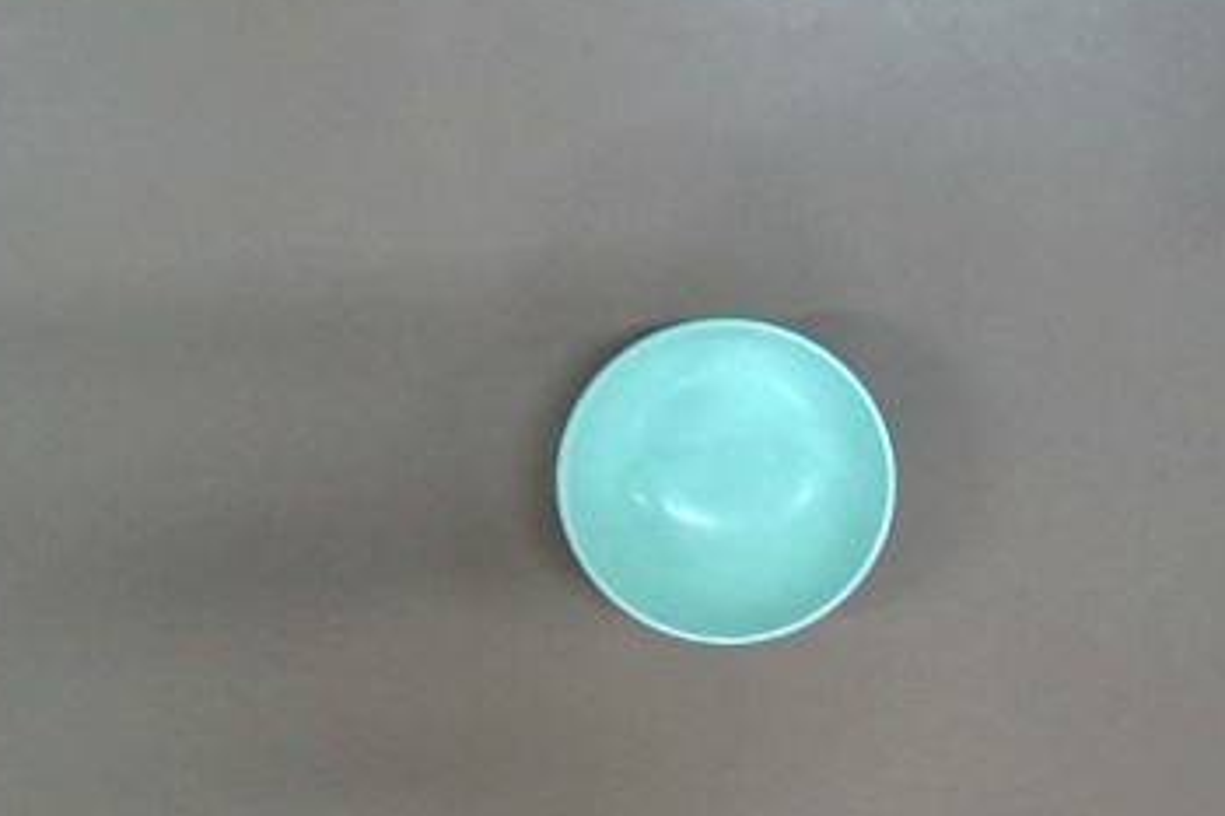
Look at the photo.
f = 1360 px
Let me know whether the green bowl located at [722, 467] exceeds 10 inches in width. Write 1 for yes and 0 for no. 0
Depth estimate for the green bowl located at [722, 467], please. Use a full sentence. The distance from the camera to the green bowl located at [722, 467] is 22.6 inches.
